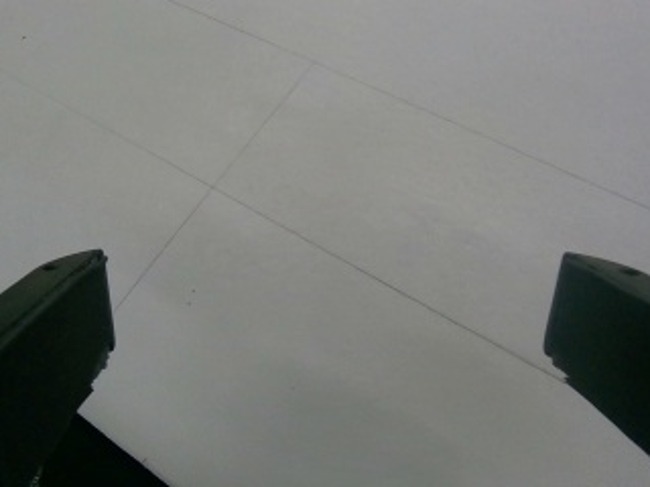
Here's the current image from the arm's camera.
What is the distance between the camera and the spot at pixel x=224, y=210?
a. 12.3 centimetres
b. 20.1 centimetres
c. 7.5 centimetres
b. 20.1 centimetres
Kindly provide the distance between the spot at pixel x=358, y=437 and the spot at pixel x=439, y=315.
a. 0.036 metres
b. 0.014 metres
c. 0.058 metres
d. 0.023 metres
c. 0.058 metres
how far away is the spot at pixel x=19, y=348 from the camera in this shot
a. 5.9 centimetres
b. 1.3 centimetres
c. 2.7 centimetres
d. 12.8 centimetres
a. 5.9 centimetres
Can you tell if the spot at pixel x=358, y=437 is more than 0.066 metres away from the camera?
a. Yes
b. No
a. Yes
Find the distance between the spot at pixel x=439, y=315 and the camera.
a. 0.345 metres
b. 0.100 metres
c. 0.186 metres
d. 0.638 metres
c. 0.186 metres
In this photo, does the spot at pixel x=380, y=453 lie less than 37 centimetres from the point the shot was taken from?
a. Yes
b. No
a. Yes
